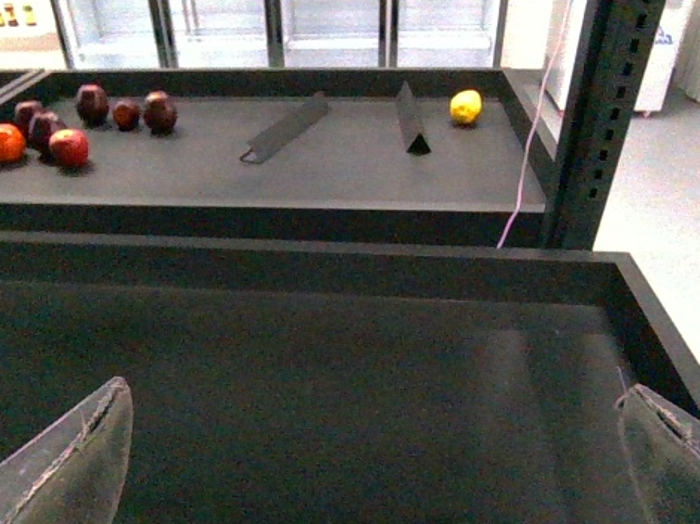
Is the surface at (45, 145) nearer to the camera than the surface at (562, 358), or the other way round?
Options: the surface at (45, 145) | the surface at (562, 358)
the surface at (562, 358)
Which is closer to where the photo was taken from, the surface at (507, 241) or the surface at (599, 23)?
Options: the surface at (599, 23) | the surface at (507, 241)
the surface at (599, 23)
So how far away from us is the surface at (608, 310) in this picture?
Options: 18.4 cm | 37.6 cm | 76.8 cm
76.8 cm
